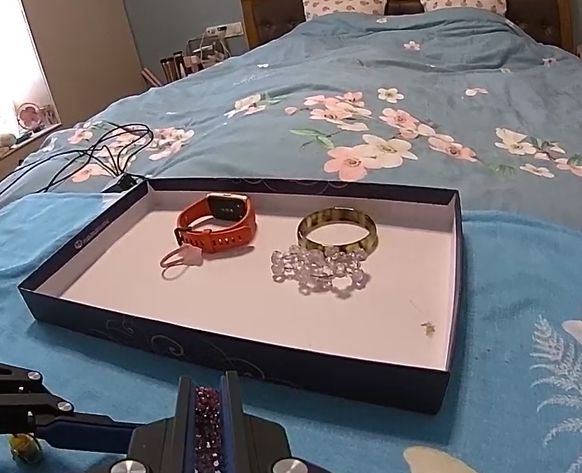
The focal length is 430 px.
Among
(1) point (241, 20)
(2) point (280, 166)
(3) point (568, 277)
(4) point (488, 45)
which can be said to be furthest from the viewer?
(1) point (241, 20)

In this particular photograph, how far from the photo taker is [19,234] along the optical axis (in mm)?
433

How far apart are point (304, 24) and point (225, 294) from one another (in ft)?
6.452

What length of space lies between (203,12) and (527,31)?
1888 millimetres

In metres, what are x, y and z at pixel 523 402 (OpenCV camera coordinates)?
(0.127, 0.080, 0.190)

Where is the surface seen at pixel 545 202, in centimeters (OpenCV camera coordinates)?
(34.2, -5.3, 50.0)

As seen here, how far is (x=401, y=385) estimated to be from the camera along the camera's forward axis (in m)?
0.190

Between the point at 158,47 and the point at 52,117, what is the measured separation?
902 mm

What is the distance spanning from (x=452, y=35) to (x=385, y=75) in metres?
0.823

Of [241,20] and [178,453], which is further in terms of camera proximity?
[241,20]

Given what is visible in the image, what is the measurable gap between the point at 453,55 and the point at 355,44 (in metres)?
0.387

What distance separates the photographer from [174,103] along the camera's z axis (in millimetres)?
1243

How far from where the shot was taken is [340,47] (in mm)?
1578

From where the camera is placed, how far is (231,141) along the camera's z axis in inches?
27.08

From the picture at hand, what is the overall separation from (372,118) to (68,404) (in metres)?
0.701

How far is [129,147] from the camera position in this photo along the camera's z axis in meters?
0.991

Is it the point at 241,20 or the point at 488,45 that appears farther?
the point at 241,20

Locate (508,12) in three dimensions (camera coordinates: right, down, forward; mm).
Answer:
(1075, -1060, 1652)

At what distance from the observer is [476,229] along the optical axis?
323mm

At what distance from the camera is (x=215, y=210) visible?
381 millimetres

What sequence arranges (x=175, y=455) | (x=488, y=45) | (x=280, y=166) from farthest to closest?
(x=488, y=45), (x=280, y=166), (x=175, y=455)

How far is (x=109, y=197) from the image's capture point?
0.474 m

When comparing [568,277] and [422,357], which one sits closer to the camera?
[422,357]
